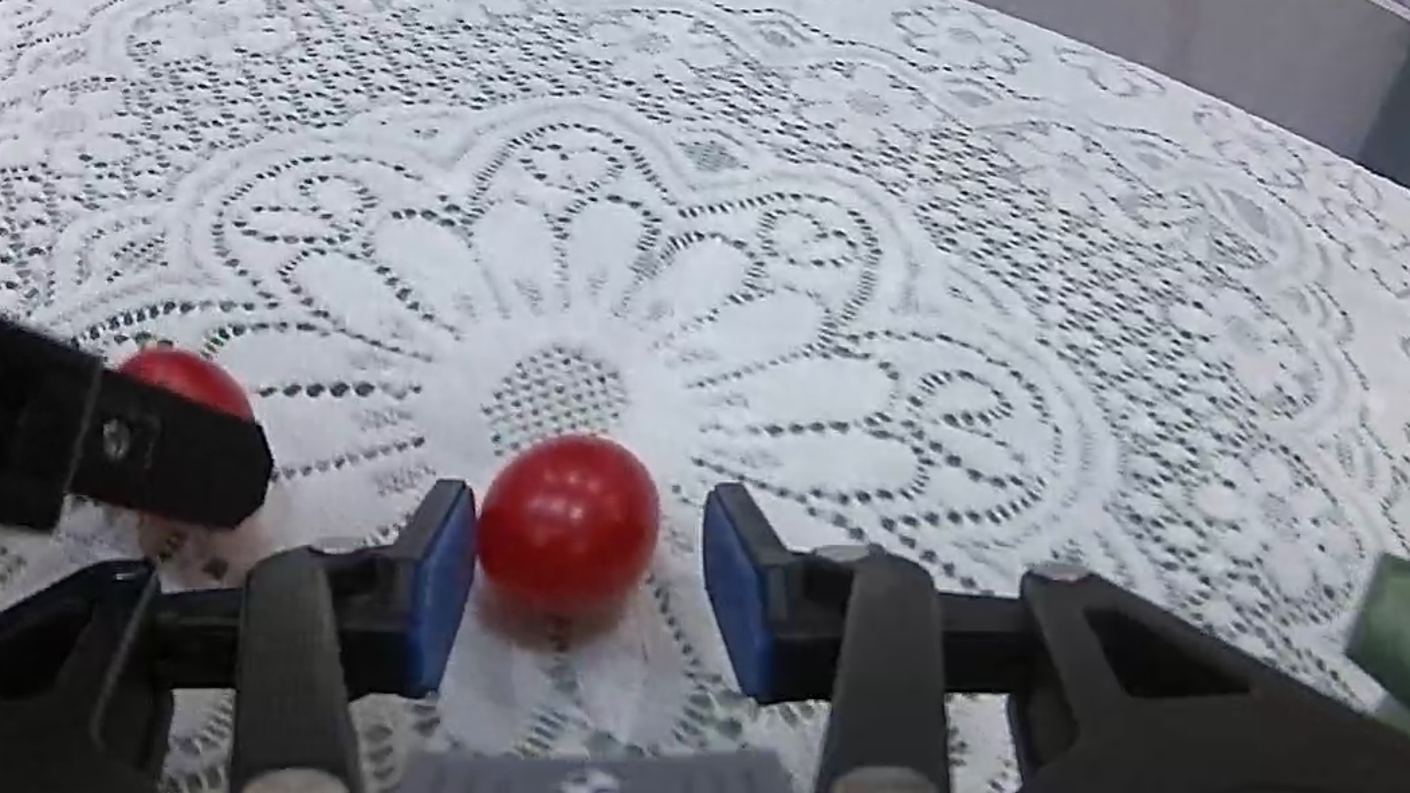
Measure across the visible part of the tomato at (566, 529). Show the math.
Real size ~ 3.0 cm
Edges: (539, 610), (597, 438)
Size in pixels = sqrt((597 - 539)**2 + (610 - 438)**2) = 182 px
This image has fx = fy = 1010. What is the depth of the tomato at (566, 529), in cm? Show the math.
Depth = focal length * real size / size in pixels = 1010 * 3.0 / 182 = 16.6 cm
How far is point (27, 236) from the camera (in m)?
0.227
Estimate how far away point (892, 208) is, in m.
0.284
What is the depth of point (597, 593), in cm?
15.6
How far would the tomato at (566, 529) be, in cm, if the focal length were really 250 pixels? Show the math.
Depth = focal length * real size / size in pixels = 250 * 3.0 / 182 = 4.1 cm
